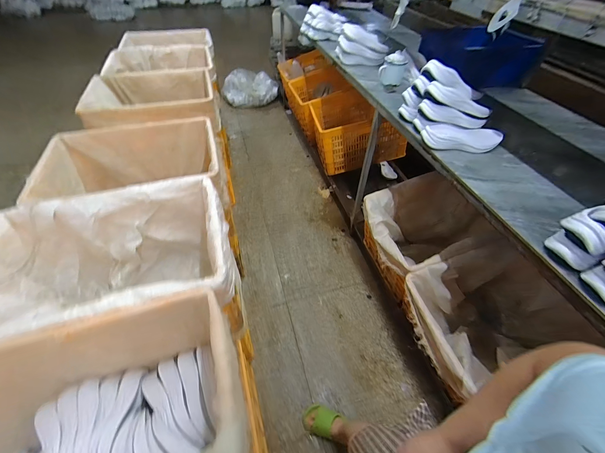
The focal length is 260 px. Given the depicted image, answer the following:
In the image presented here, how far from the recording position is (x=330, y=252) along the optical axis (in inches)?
68.76

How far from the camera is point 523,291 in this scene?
1050 millimetres

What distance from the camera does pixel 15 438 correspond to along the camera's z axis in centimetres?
69.6

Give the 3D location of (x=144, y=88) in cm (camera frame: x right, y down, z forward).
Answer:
(-100.8, -88.5, 165.0)

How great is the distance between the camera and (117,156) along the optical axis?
124.4cm

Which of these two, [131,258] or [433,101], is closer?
[433,101]

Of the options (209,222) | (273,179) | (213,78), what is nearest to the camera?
(209,222)

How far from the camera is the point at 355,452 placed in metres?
0.663

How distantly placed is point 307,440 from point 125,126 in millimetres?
1608

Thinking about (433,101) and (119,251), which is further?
(119,251)

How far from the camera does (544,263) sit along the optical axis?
61.2cm

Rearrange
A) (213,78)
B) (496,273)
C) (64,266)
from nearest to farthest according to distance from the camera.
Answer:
(64,266), (496,273), (213,78)

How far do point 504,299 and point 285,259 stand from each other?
1154 millimetres

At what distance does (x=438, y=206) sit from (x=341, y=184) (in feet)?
2.998

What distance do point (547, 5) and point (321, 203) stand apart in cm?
153.7

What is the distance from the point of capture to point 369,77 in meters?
1.343

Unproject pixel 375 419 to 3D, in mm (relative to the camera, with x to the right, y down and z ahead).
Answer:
(330, 872, 1169)

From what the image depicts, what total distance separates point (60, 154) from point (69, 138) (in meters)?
0.082

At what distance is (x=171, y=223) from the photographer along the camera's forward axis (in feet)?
3.355

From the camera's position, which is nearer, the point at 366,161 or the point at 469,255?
the point at 469,255

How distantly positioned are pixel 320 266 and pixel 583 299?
48.39 inches

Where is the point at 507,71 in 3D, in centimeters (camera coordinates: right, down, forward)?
(91.6, -69.4, 115.6)

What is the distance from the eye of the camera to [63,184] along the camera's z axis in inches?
42.32
